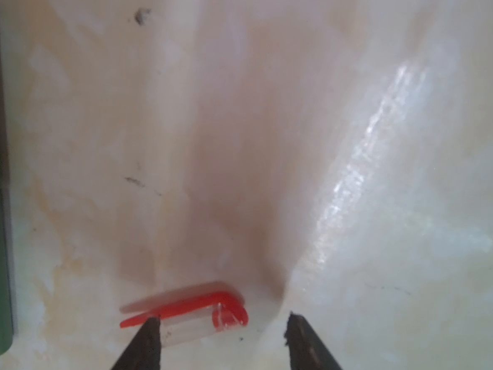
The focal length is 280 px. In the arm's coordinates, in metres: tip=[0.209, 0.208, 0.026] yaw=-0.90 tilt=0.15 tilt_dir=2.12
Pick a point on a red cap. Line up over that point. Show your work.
Red cap: pixel (187, 317)
Going straight down, the gripper lands at: (225, 297)
Offset right in the image: about -0.015 m
Offset up in the image: about -0.015 m
Image right, in the arm's axes = (cos(yaw), sin(yaw)) = (cos(-0.90), sin(-0.90)) = (0.622, -0.783)
Image up, in the arm's axes = (-sin(yaw), cos(yaw)) = (0.783, 0.622)
Move = offset right * image right + offset up * image up = -0.015 * (0.622, -0.783) + (-0.015) * (0.783, 0.622) = (-0.021, 0.002) m
New position = tip + move = (0.209, 0.208) + (-0.021, 0.002) = (0.188, 0.210) m
Distance to move = sqrt((-0.021)^2 + 0.002^2) = 0.021 m
Lined up before moving (within 0.02 m)? 0.021 >= 0.02, so no
